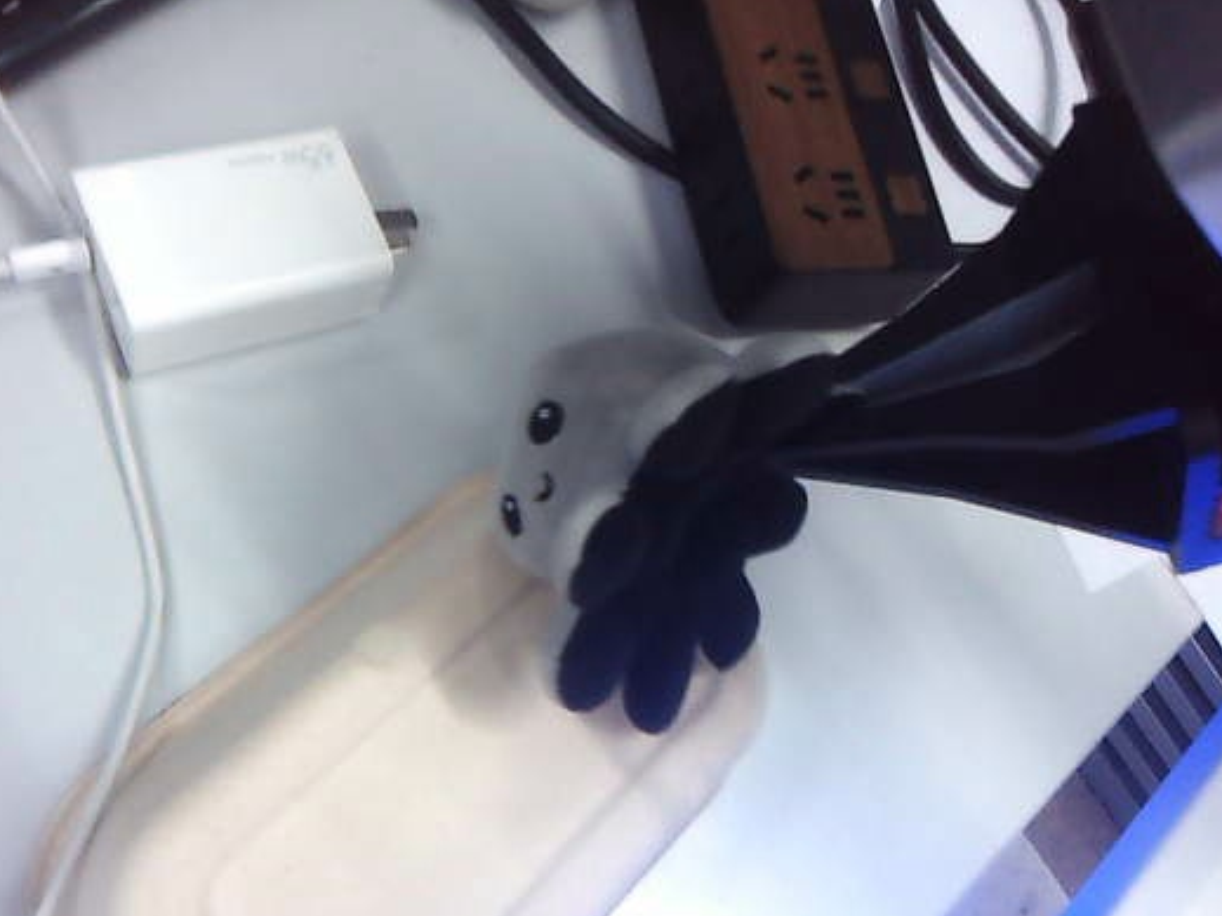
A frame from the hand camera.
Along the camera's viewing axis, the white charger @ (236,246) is 0.260 m out.
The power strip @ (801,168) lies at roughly 0.324 m from the camera.
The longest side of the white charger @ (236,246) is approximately 0.069 m.
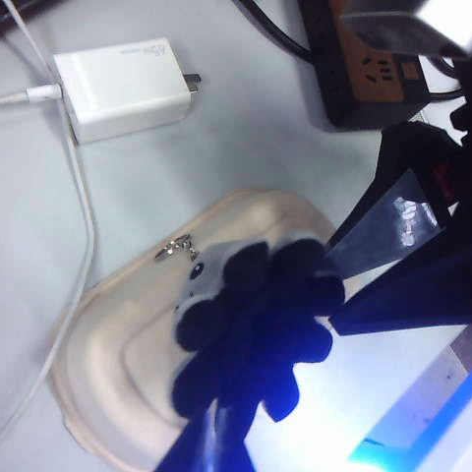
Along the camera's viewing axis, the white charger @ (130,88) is 0.255 m out.
